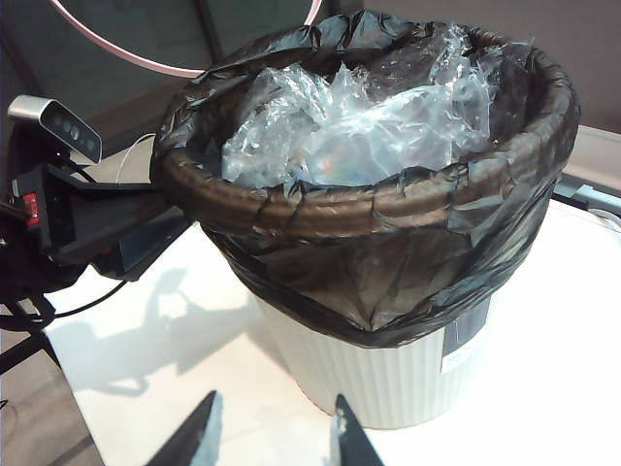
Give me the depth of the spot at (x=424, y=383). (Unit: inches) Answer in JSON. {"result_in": 12.6}
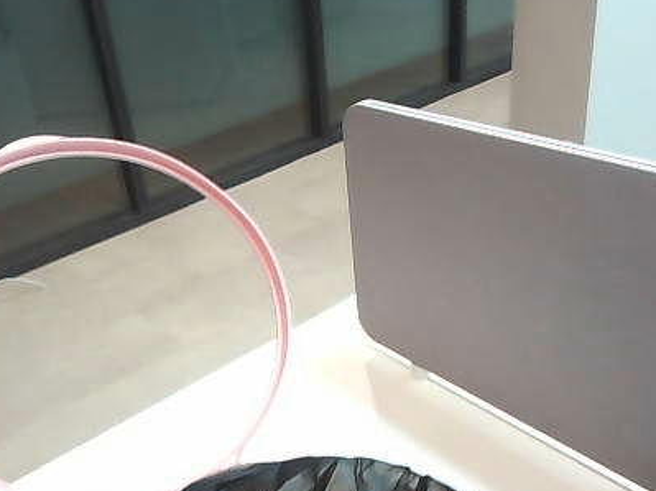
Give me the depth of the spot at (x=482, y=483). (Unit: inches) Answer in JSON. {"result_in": 30.8}
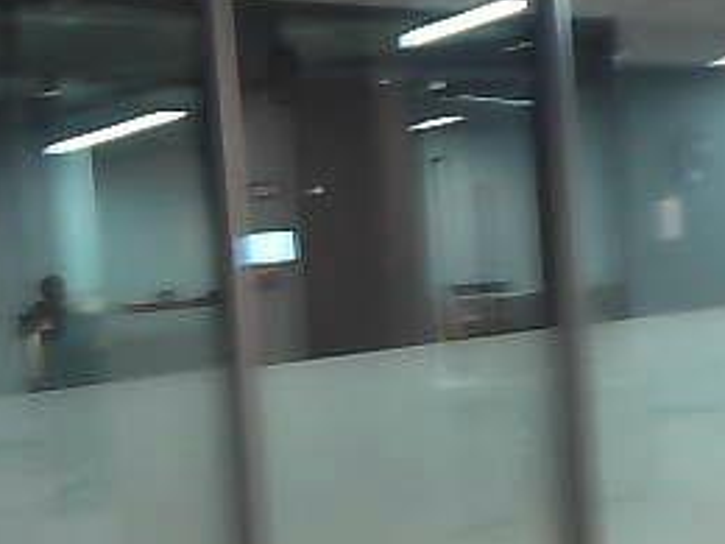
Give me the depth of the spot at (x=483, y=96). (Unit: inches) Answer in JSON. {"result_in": 141.9}
